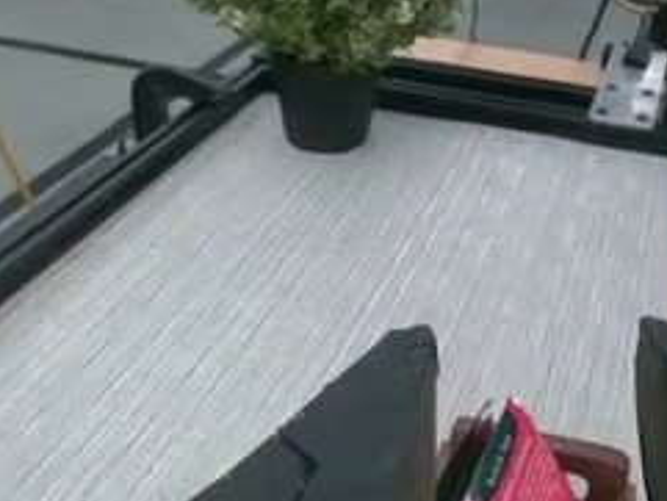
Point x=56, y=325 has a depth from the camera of 19.9 in.
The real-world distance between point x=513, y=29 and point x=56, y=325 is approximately 108.5 in.
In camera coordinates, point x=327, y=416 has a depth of 3.2 in.
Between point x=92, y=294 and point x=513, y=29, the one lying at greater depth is point x=513, y=29.
